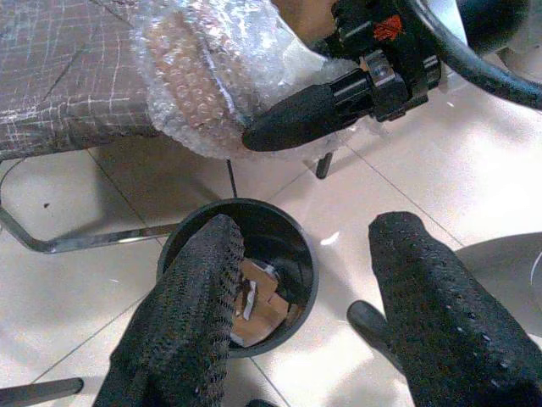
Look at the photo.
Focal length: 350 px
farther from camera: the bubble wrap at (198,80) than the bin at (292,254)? no
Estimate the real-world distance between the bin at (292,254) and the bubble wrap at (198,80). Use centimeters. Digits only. 46.1
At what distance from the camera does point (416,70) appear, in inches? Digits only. 5.9
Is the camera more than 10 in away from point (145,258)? yes
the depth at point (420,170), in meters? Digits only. 0.884
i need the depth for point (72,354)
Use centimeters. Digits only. 67.1
